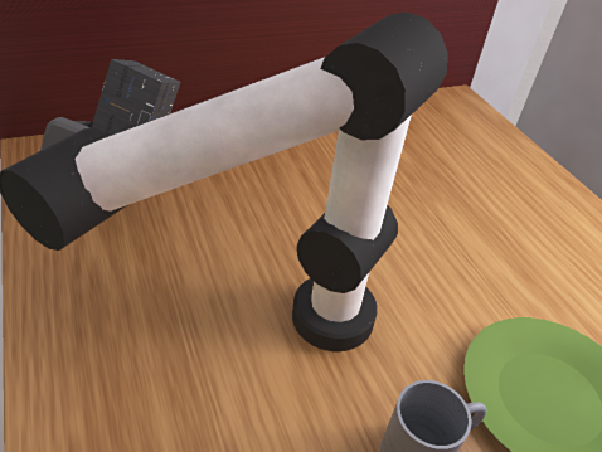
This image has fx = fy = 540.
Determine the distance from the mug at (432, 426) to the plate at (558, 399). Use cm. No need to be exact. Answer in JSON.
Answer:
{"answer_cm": 17}
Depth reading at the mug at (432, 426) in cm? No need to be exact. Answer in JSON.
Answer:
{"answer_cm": 58}
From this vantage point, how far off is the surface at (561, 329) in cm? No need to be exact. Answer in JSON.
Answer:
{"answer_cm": 70}
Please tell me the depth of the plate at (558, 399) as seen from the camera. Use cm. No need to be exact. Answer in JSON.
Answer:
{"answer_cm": 64}
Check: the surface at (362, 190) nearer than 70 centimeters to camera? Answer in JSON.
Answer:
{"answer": true}
